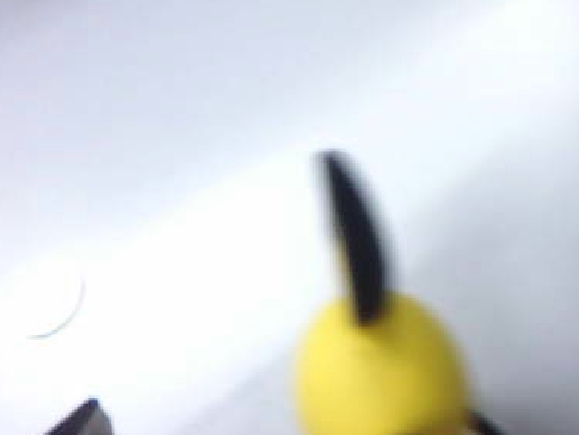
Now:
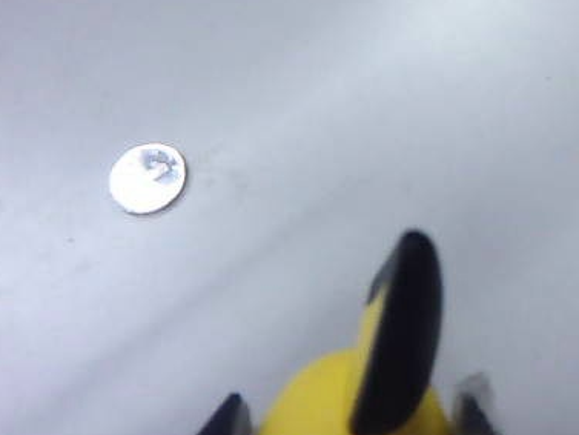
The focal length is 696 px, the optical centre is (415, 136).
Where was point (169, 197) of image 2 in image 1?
[64, 321]
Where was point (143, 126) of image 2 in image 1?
[55, 249]
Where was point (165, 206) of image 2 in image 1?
[59, 330]
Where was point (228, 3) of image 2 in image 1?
[148, 123]
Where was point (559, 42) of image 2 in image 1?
[453, 149]
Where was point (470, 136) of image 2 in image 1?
hidden
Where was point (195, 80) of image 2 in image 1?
[107, 202]
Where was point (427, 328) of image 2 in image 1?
on the gripper
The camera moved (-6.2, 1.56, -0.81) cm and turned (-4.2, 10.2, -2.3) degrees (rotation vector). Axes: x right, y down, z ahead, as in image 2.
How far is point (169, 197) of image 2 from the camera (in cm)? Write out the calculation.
Same point in image 1: (64, 321)
Lens distortion: small
Without the rotation = (64, 321) rotated by (4.2, -10.2, 2.3) degrees = (-108, 267)
Parallax in x = -108 - 169 = -277 px
Pixels from centre = -108 - 415 = -523 px
Depth = (focal length * move right - pixels from centre * move ahead) / parallax = (696 * (-6.2) - (-523) * (-0.81)) / (-277) = (-4315.2 - 423.63) / (-277) = -4738.83 / (-277) = 17.1 cm
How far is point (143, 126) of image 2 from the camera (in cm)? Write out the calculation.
Same point in image 1: (55, 249)
Lens distortion: small
Without the rotation = (55, 249) rotated by (4.2, -10.2, 2.3) degrees = (-120, 189)
Parallax in x = -120 - 143 = -263 px
Pixels from centre = -120 - 415 = -535 px
Depth = (focal length * move right - pixels from centre * move ahead) / parallax = (696 * (-6.2) - (-535) * (-0.81)) / (-263) = (-4315.2 - 433.35) / (-263) = -4748.55 / (-263) = 18.1 cm
